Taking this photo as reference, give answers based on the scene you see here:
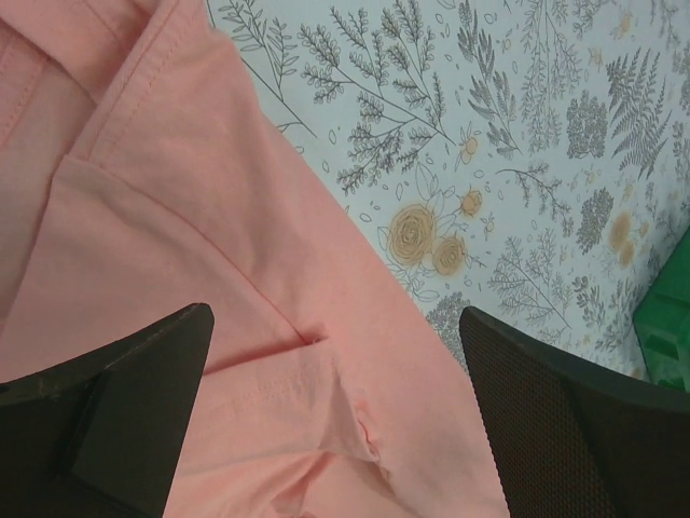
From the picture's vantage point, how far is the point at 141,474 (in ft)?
0.328

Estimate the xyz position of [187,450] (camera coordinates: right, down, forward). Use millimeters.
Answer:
(-70, 87, 195)

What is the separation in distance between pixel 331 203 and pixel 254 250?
0.182 feet

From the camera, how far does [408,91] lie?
0.770 ft

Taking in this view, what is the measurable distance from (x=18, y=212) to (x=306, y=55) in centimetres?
13.6

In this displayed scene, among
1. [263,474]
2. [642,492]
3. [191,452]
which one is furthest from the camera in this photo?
[263,474]

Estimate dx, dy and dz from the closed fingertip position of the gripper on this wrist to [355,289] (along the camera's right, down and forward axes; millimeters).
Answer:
(12, -2, 102)

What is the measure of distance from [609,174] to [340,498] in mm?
360

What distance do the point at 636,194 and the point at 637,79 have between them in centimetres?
11.6

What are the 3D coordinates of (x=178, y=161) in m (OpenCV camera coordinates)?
(-0.061, -0.039, 0.162)

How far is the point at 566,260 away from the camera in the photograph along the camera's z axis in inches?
14.99

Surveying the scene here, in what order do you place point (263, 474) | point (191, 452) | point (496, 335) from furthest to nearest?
point (263, 474), point (191, 452), point (496, 335)

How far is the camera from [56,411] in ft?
0.234

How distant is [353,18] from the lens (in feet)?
0.673

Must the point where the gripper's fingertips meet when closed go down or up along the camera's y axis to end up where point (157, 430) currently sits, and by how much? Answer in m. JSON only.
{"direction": "down", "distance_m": 0.025}

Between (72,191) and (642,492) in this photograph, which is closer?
(642,492)

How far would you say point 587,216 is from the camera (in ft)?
1.245

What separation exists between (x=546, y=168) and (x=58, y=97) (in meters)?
0.316

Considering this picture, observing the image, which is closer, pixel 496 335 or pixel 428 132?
pixel 496 335

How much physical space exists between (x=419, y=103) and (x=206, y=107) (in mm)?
131

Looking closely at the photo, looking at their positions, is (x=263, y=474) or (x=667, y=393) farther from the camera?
(x=263, y=474)

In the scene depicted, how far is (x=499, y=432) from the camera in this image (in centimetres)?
11.2

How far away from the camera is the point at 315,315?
0.722ft

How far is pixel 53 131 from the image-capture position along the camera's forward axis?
0.497ft

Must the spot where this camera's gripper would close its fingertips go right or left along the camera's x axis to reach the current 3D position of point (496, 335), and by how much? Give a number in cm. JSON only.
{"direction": "right", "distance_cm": 4.5}

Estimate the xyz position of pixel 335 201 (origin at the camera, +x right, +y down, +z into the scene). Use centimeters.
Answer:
(0.0, -3.3, 22.7)

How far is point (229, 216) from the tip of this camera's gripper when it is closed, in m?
0.068
